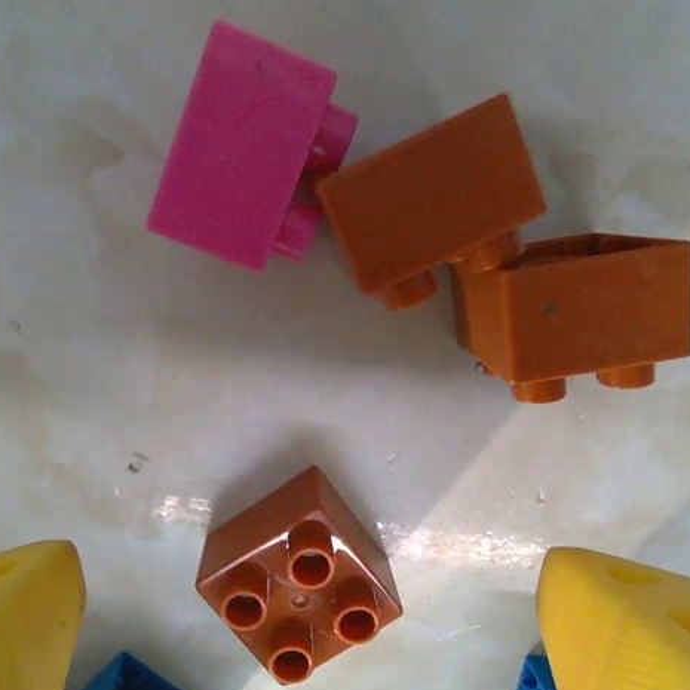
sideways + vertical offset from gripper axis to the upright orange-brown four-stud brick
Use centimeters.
Left: 0.2cm and down: 1.6cm
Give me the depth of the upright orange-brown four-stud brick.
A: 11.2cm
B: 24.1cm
A: 11.2cm
